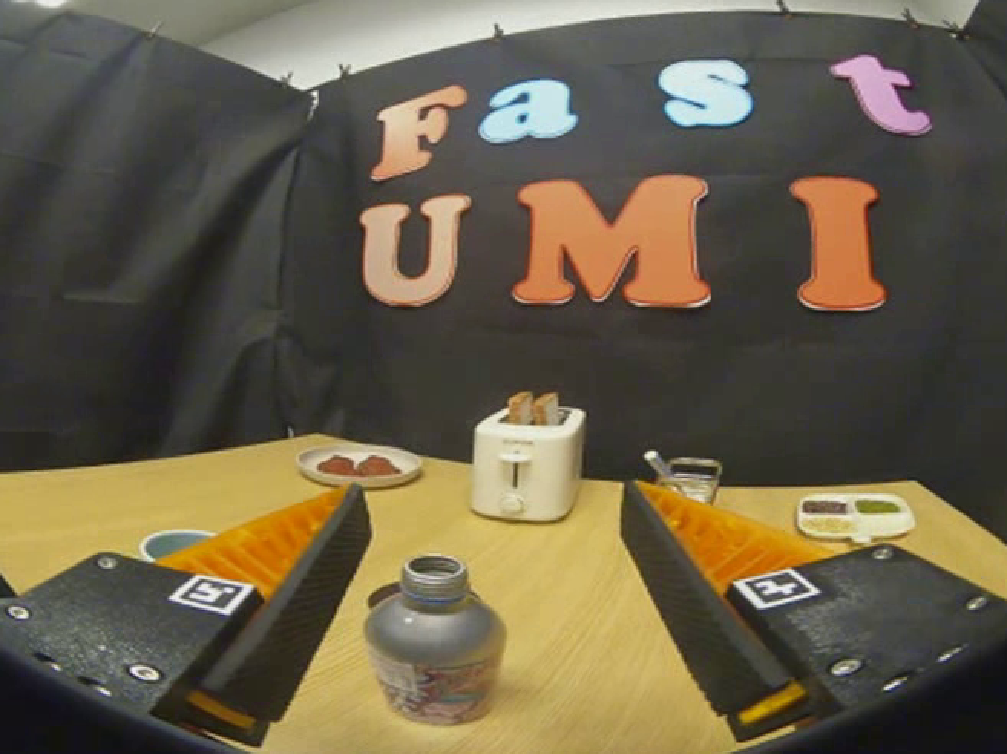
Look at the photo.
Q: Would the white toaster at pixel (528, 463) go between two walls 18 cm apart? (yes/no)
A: yes
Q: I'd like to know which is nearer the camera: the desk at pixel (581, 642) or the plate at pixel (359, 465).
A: the desk
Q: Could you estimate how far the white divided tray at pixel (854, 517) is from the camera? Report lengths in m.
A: 0.455 m
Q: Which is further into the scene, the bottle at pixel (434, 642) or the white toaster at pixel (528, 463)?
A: the white toaster
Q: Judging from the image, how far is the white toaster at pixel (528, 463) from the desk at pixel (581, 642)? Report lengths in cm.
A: 28.6 cm
